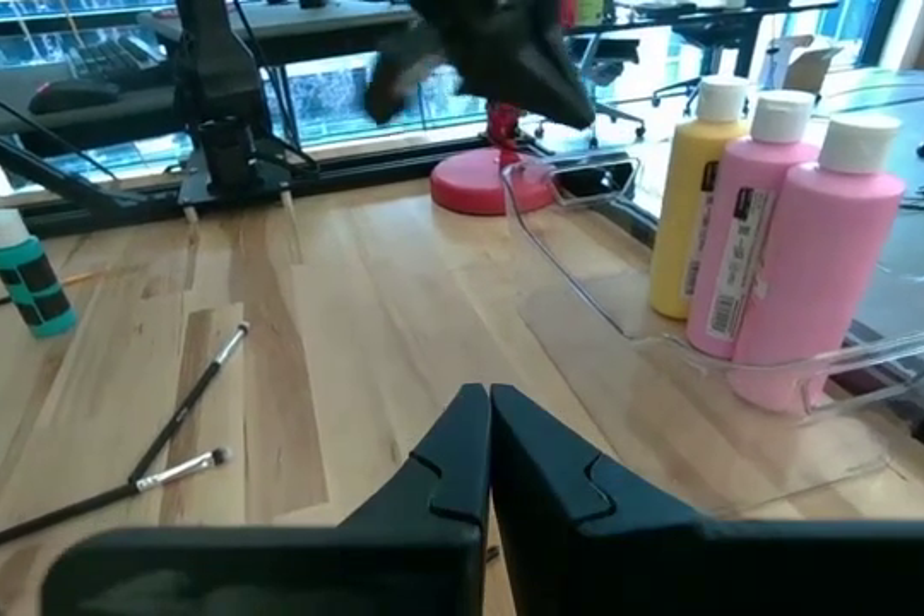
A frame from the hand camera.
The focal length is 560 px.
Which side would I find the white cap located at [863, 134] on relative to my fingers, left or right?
Right
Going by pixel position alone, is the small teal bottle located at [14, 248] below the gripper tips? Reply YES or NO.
NO
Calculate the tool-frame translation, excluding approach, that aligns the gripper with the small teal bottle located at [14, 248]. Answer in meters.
0.327 m to the left; 0.046 m down
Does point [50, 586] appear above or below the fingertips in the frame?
Below
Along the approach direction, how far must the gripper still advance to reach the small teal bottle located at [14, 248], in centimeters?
29.8 cm
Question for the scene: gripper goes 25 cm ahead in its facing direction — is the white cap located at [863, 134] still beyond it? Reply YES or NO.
NO
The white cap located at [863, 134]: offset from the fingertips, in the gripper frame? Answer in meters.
0.180 m to the right; 0.042 m up; 0.165 m forward
